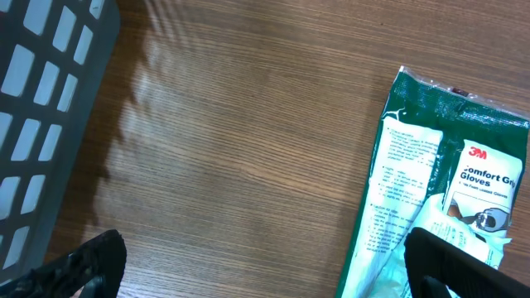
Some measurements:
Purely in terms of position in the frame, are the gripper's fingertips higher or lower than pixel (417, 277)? Higher
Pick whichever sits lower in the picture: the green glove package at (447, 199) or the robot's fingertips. The robot's fingertips
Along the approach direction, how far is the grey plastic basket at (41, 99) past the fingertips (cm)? 9.0 centimeters
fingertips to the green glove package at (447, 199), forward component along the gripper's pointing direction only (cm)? 11.7 centimeters
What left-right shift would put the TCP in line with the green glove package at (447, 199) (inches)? 6.2 inches right
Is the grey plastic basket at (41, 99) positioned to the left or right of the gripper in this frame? Left
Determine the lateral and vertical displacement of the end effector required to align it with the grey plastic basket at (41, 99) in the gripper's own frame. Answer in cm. 13.8 centimeters left / 2.7 centimeters up
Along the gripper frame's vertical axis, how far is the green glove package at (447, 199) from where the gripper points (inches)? 2.6 inches down
